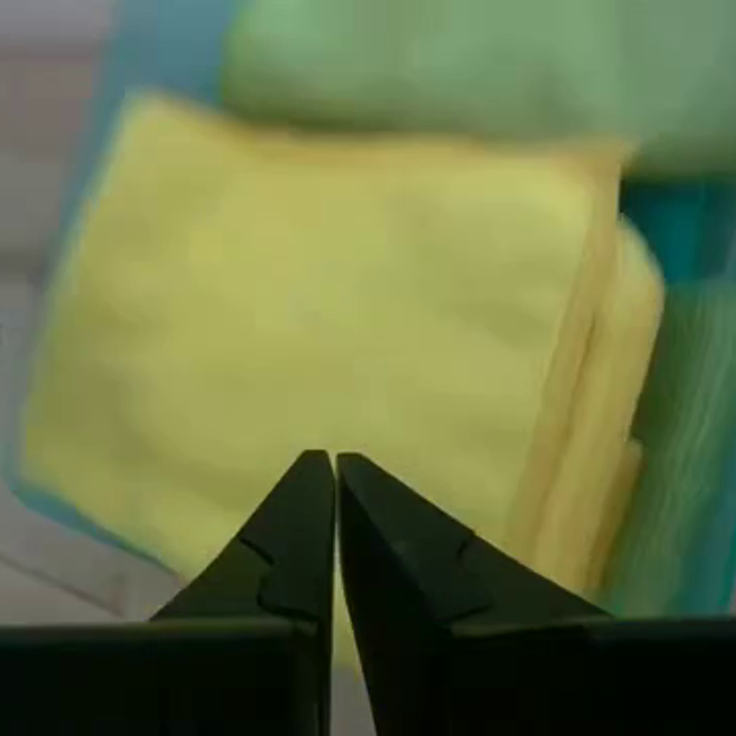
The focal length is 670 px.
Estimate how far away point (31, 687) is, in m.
0.036
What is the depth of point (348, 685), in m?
0.218
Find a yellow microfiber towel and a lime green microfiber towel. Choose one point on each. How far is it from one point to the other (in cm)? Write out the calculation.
Yellow microfiber towel: at (332, 293), depth ≈ 17.1 cm
Lime green microfiber towel: at (681, 74), depth ≈ 15.6 cm
Gap in the image plane ≈ 9.6 cm
Depth gap = 17.1 - 15.6 = 1.5 cm
Total distance = √(gap in the image plane² + depth gap²) = √(9.6² + 1.5²) = 9.7 cm
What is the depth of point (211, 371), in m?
0.175
